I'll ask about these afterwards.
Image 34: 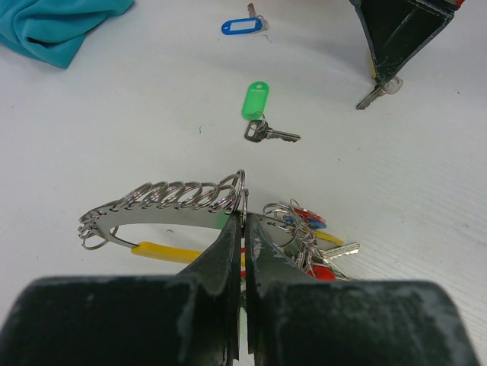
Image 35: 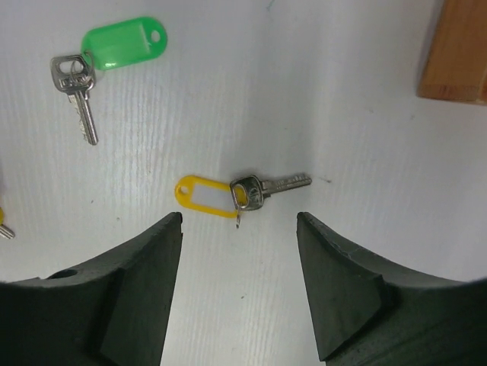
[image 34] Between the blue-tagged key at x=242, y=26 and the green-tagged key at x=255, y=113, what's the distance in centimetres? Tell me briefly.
Roughly 12.9cm.

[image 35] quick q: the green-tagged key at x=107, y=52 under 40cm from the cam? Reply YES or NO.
YES.

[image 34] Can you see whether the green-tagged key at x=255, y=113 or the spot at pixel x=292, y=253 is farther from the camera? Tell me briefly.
It's the green-tagged key at x=255, y=113.

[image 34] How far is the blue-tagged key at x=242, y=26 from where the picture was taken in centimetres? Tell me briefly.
I'd estimate 34.6cm.

